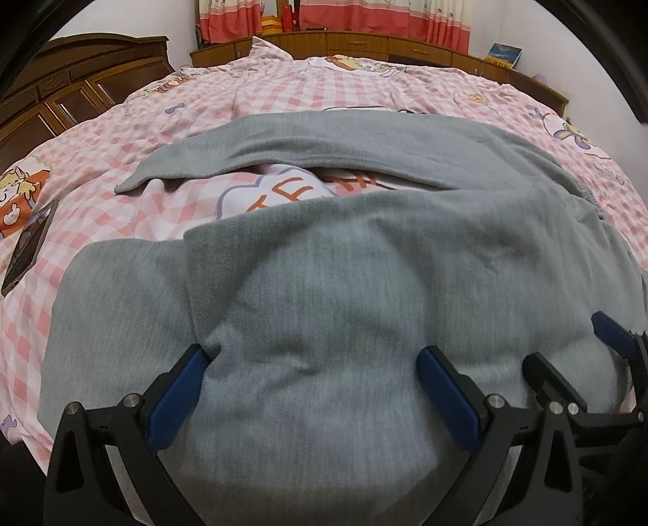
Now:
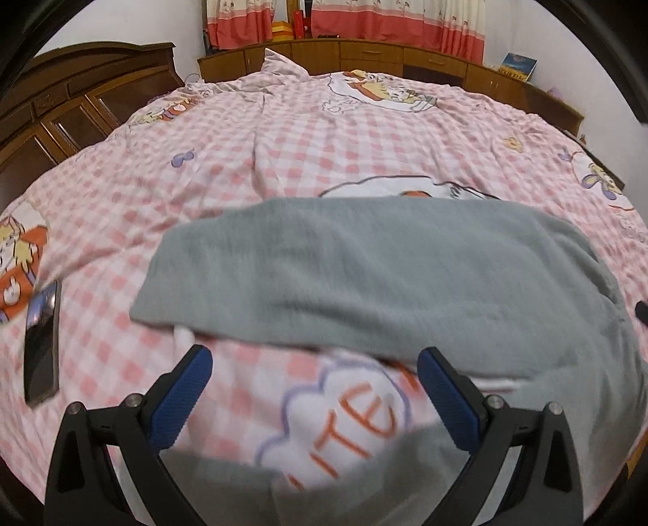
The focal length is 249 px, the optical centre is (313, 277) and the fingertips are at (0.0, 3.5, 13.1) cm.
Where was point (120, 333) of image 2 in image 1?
[103, 201]
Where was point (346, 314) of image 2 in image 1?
[287, 143]
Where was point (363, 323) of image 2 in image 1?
[302, 145]
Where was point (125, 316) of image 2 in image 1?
[111, 192]
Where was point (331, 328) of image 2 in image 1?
[274, 154]
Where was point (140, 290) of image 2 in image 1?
[127, 179]
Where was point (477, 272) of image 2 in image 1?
[417, 139]
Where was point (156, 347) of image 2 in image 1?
[130, 201]
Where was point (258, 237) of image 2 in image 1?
[230, 137]
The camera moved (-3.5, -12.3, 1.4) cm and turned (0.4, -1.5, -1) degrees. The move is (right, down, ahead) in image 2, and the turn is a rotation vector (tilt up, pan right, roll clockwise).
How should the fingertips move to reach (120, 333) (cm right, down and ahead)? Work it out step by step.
Same point in image 1: (103, 201)
Lens distortion: too large to triangulate
Depth ≈ 16.0 cm
Right of the camera ≈ -16.3 cm
Down from the camera ≈ 4.8 cm
Offset = (right, down, depth) − fingertips = (-16.3, 4.8, 16.0) − (0.0, 3.5, 13.1) = (-16.3, 1.3, 2.9) cm
Between the fingers? no
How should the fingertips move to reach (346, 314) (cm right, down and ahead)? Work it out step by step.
Same point in image 1: (287, 143)
Lens distortion: too large to triangulate
Depth ≈ 15.5 cm
Right of the camera = (x − centre x) × depth ÷ focal length = (346 − 313) × 15.5 ÷ 249 = 2.1 cm
Down from the camera = (y − centre y) × depth ÷ focal length = (314 − 277) × 15.5 ÷ 249 = 2.3 cm
Offset = (right, down, depth) − fingertips = (2.1, 2.3, 15.5) − (0.0, 3.5, 13.1) = (2.1, -1.2, 2.4) cm
Between the fingers? no
